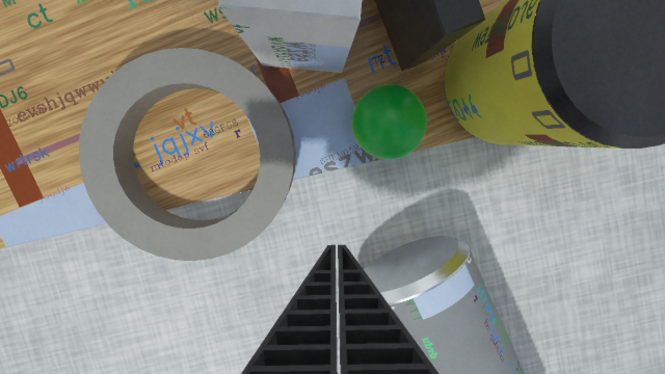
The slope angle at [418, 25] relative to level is 90°.
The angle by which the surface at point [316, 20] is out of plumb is 1°.
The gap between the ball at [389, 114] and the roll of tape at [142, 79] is 3.3 cm.
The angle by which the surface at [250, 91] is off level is 0°.
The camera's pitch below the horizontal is 83°.
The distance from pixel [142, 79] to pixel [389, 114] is 12.6 cm.
